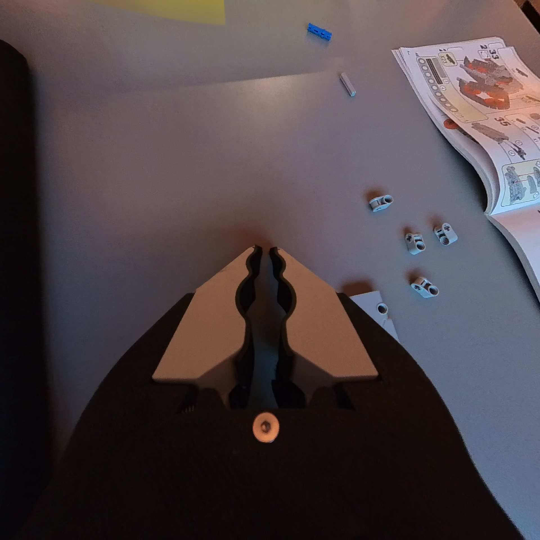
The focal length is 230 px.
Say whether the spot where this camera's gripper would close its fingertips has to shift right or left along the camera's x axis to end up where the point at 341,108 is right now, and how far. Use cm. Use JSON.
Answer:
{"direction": "right", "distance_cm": 6.3}

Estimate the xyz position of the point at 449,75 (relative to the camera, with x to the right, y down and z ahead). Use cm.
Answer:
(17.1, -18.6, 21.6)

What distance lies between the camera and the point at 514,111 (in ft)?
0.641

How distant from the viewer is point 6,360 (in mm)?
110

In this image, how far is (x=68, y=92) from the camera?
0.173 metres

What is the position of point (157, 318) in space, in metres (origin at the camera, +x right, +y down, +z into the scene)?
(-0.068, 0.029, 0.137)

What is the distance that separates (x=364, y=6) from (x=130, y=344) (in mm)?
378

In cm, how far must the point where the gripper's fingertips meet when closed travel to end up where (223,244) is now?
3.0

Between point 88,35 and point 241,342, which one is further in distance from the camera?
point 88,35

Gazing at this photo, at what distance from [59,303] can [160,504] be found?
14.3cm

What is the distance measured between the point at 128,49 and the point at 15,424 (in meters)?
0.271

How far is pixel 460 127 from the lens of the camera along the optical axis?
194mm

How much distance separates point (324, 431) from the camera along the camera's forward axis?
5.0 cm

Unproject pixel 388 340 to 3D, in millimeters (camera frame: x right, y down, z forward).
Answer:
(39, 23, 75)

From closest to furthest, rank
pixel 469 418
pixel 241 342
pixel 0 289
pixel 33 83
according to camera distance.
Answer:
pixel 241 342
pixel 0 289
pixel 469 418
pixel 33 83

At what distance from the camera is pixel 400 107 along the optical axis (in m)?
0.203

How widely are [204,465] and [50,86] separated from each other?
26.8 centimetres

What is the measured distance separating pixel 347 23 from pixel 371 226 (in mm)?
220

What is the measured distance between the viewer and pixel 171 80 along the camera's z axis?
0.186m

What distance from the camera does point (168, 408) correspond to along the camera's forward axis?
57 millimetres

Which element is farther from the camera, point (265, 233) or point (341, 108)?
point (341, 108)

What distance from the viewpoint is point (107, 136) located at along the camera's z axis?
0.167 meters

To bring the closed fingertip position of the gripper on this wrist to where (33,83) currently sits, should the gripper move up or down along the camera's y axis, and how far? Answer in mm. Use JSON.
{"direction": "up", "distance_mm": 128}

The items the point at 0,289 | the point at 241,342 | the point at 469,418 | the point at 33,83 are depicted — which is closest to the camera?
the point at 241,342

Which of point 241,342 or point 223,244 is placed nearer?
point 241,342

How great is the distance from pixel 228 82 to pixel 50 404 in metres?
0.254

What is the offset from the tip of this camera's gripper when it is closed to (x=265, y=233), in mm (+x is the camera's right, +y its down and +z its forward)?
(-2, -13, 6)
